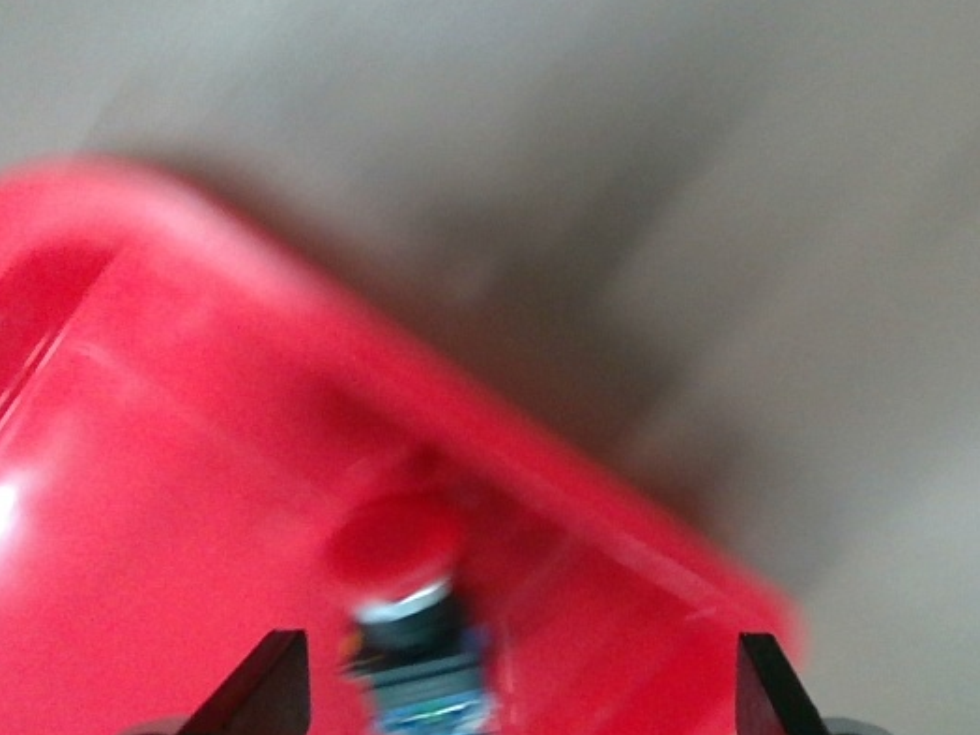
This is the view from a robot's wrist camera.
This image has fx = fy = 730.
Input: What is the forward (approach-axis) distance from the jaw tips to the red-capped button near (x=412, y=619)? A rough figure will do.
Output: 5 cm
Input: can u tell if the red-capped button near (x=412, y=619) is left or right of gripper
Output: left
